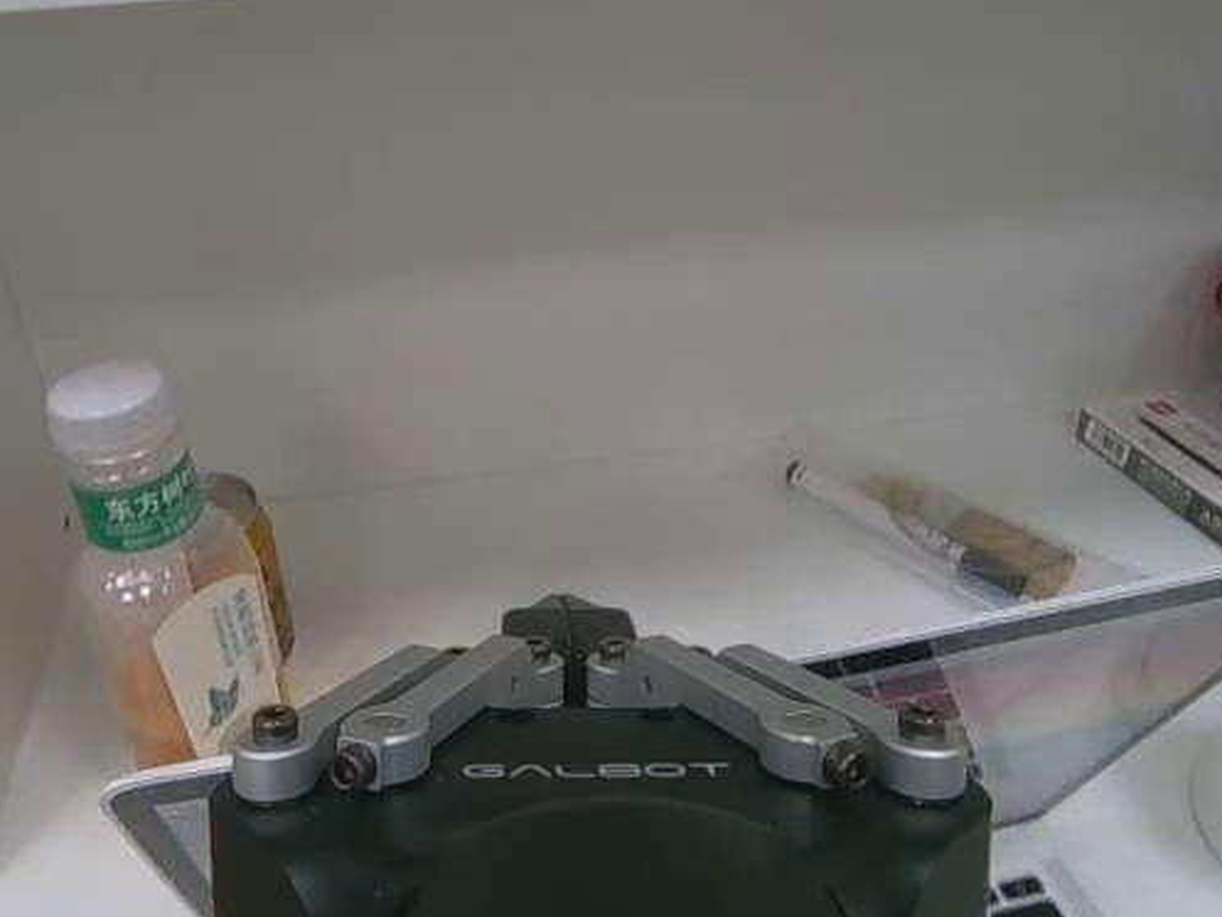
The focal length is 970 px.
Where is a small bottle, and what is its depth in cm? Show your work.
Position in the image: (170, 583)
Edge pixels: (76, 586), (242, 531)
Span in pixels = √((242 − 76)² + (586 − 531)²) = 175 px
Physical span ≈ 5.8 cm
Distance from the camera = focal length × physical span ÷ span in pixels = 970 × 5.8 ÷ 175 = 32.1 cm
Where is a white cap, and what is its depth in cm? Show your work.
Position in the image: (109, 411)
Edge pixels: (49, 424), (170, 394)
Span in pixels = √((170 − 49)² + (424 − 394)²) = 125 px
Physical span ≈ 3.7 cm
Distance from the camera = focal length × physical span ÷ span in pixels = 970 × 3.7 ÷ 125 = 28.7 cm
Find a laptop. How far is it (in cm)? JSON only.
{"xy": [1043, 731], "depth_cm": 29.2}
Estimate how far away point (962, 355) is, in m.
0.600
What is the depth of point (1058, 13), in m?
0.496
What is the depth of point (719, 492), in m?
0.568
